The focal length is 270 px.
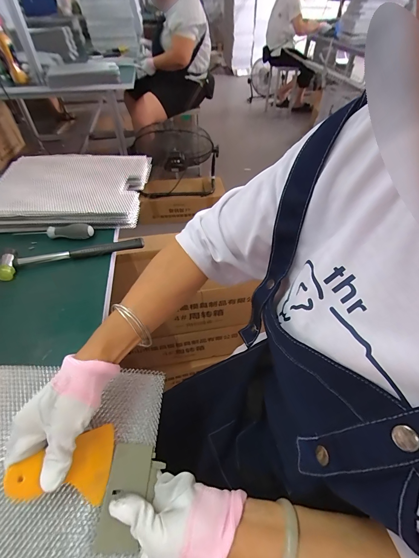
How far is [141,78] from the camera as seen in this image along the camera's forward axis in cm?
179.0

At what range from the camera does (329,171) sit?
221mm

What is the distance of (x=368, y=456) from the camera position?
18.0 centimetres

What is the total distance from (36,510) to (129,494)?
9.0 centimetres

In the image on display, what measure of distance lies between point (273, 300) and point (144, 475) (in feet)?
0.766

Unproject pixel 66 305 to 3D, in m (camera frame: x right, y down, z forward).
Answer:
(-0.231, 0.043, 0.435)

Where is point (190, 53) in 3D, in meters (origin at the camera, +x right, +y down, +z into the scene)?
(-0.116, -1.349, 1.613)

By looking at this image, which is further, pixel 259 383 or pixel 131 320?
pixel 259 383

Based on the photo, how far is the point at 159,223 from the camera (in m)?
1.764

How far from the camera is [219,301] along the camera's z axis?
2.369ft

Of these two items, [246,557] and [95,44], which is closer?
[246,557]

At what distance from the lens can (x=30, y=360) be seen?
14.34 inches

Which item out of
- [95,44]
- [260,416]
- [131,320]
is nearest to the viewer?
[131,320]

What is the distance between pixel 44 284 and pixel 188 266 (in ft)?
0.963

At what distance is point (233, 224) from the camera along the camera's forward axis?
1.040 ft

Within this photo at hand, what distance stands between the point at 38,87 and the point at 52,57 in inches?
21.43

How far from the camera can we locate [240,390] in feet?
1.475

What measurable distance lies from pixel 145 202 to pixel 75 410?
1.565 m

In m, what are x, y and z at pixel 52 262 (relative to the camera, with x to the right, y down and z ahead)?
(-0.283, -0.030, 0.488)

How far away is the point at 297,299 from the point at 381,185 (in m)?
0.113

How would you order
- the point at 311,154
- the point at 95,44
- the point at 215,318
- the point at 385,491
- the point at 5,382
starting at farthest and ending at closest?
the point at 95,44 > the point at 215,318 > the point at 5,382 > the point at 311,154 > the point at 385,491

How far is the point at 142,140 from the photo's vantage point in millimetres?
1485

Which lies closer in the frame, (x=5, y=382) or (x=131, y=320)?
(x=131, y=320)
